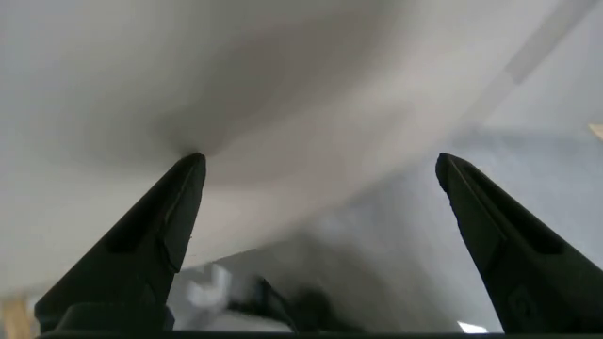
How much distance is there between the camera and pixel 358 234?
678mm

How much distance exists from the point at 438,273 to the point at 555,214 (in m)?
0.235

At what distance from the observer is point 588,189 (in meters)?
0.552

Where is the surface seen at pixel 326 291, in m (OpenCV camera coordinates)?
(0.056, 0.269, 0.687)

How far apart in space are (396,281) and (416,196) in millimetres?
181

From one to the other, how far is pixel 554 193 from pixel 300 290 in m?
0.545

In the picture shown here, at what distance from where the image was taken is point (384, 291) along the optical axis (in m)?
0.642

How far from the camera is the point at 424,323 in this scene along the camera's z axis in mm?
607

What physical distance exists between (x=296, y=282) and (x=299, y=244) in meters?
0.088

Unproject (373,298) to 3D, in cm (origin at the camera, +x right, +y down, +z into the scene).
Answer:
(15.2, 26.8, 64.8)

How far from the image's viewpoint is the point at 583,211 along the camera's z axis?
1.799 ft

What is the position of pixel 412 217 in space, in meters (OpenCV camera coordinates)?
(0.231, 0.099, 0.645)

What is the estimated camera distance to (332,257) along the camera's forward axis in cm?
69.1

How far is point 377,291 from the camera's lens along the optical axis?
0.648m

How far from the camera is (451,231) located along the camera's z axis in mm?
617

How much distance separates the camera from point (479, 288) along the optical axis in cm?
58.8
